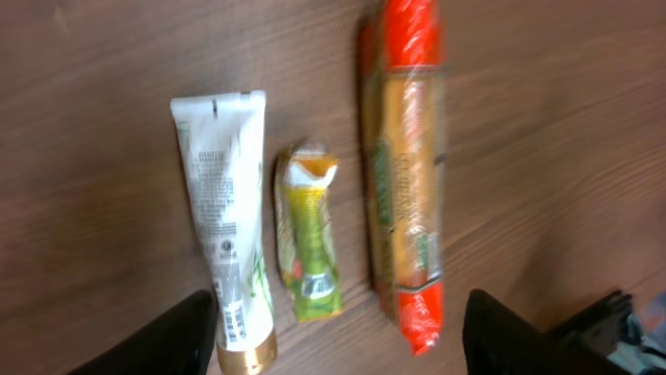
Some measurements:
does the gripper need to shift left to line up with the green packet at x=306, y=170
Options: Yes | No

Yes

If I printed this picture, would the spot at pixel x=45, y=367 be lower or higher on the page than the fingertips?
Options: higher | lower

lower

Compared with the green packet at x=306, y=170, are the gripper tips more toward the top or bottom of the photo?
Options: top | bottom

bottom

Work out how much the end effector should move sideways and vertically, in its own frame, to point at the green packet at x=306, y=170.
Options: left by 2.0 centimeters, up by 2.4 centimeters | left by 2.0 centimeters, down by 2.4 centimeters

left by 2.0 centimeters, down by 2.4 centimeters

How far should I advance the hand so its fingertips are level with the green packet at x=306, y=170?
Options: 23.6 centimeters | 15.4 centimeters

15.4 centimeters

